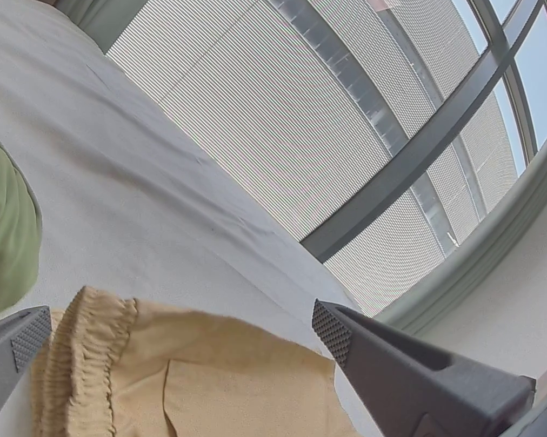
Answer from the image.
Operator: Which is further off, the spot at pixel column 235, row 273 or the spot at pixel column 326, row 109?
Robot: It would be the spot at pixel column 326, row 109.
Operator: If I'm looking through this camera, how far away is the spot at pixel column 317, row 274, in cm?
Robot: 115.2 cm, roughly.
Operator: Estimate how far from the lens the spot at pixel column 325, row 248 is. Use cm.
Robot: It's roughly 148.0 cm from the lens.
